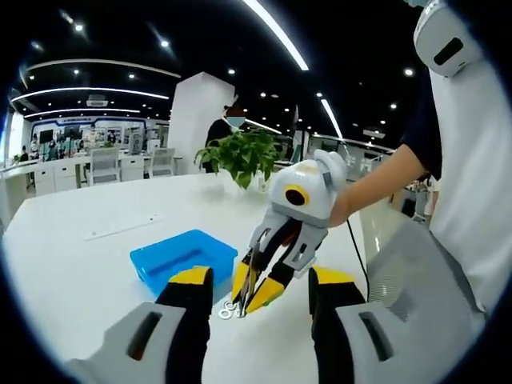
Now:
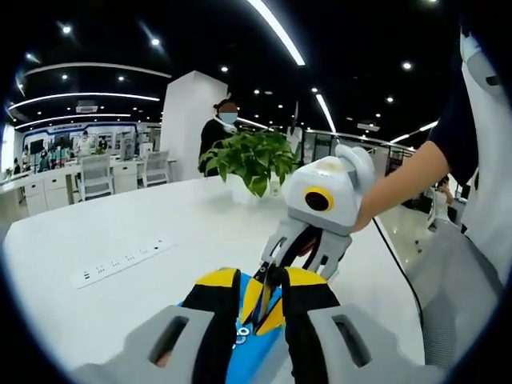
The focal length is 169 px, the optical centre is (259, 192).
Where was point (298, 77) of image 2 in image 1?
[303, 81]
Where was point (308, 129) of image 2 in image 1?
[315, 133]
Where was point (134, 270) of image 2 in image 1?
[131, 232]
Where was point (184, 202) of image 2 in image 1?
[181, 191]
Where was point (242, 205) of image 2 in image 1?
[232, 196]
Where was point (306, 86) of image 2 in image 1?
[311, 90]
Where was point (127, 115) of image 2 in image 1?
[137, 111]
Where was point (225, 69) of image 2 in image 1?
[232, 71]
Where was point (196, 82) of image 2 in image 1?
[204, 82]
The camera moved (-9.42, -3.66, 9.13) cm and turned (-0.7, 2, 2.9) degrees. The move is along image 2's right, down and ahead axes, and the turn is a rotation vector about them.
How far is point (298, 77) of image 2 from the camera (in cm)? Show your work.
In image 1: (303, 81)
Lens distortion: too large to triangulate
Depth by eye ≈ 302.6 cm
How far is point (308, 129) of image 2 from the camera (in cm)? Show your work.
In image 1: (315, 133)
Lens distortion: too large to triangulate
Depth by eye ≈ 507.7 cm
